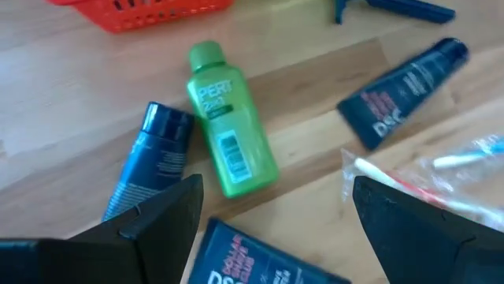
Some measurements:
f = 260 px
Stitching this image onto the right end of a panorama, would the navy tube sit nearer the stitch line than the far edge?
(1) yes
(2) no
2
From the camera, which is not to the right of the other, the navy tube or the green mini bottle at column 230, row 118?
(1) the green mini bottle
(2) the navy tube
1
